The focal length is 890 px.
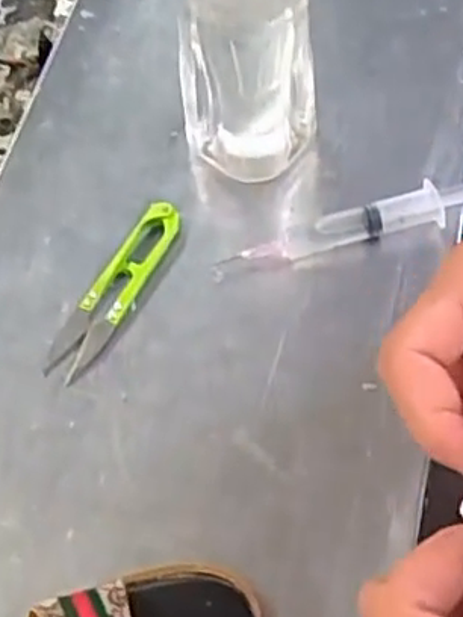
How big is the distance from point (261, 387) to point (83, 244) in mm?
119

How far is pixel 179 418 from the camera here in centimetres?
41.3

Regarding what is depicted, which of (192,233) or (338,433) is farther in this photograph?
(192,233)

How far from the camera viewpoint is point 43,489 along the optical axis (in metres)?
0.400

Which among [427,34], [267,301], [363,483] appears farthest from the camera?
[427,34]

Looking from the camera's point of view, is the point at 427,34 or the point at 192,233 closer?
the point at 192,233

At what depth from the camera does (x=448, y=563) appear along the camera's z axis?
0.242 meters

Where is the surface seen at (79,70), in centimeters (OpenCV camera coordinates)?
(-8.5, -13.5, 50.2)

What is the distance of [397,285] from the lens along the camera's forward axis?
437mm

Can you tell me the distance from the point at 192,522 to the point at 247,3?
0.722 ft

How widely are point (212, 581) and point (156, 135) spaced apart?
0.796 feet

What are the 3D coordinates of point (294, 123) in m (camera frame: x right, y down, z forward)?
(0.033, -0.097, 0.461)

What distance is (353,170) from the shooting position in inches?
18.39

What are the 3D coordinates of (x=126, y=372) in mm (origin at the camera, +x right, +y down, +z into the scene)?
(-49, 30, 424)

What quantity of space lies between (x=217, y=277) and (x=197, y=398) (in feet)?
0.210

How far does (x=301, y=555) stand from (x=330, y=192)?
18.5 cm

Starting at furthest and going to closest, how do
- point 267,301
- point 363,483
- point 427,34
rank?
point 427,34 → point 267,301 → point 363,483

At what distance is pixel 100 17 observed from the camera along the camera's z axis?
520mm

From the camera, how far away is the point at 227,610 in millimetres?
364

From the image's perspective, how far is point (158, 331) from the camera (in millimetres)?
432

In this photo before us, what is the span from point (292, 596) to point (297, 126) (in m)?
0.235

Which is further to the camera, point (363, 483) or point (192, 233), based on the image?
point (192, 233)

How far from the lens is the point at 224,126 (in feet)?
1.465
